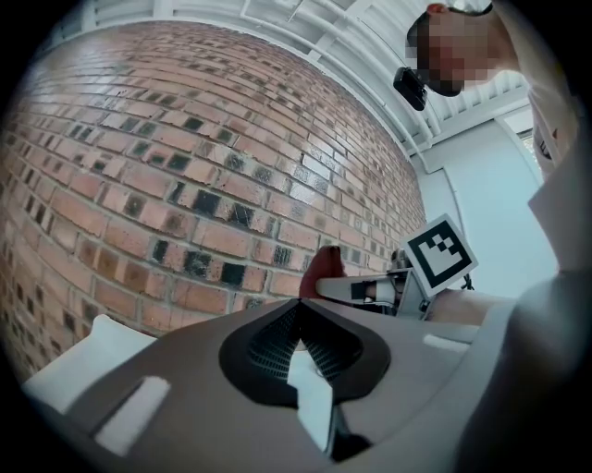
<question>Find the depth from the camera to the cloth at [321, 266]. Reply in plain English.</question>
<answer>Seen from the camera, the cloth at [321, 266] lies at a depth of 197 mm.</answer>
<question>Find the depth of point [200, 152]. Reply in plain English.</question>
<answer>Seen from the camera, point [200, 152] lies at a depth of 255 mm.</answer>
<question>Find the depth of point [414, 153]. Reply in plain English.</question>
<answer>Seen from the camera, point [414, 153] lies at a depth of 1385 mm.</answer>
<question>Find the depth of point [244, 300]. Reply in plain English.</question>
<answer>Seen from the camera, point [244, 300] lies at a depth of 265 mm.</answer>
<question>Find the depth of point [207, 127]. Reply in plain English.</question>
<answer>Seen from the camera, point [207, 127] lies at a depth of 267 mm.</answer>
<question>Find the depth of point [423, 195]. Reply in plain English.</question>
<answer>Seen from the camera, point [423, 195] lies at a depth of 1275 mm.</answer>
